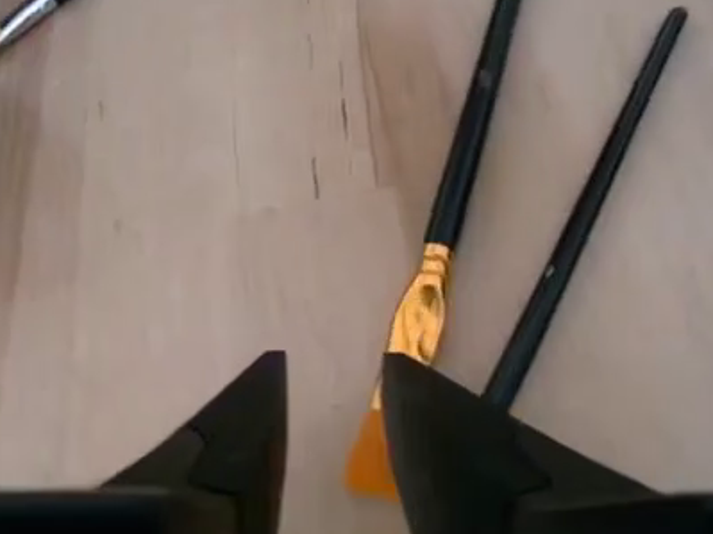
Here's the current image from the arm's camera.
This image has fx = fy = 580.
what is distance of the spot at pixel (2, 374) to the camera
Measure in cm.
around 15 centimetres
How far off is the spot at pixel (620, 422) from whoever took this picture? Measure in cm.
around 13 centimetres
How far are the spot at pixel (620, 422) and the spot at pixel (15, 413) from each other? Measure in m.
around 0.15 metres
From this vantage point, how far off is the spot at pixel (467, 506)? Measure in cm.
around 7 centimetres
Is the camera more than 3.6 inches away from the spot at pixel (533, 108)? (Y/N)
Y
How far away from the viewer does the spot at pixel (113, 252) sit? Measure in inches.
around 6 inches
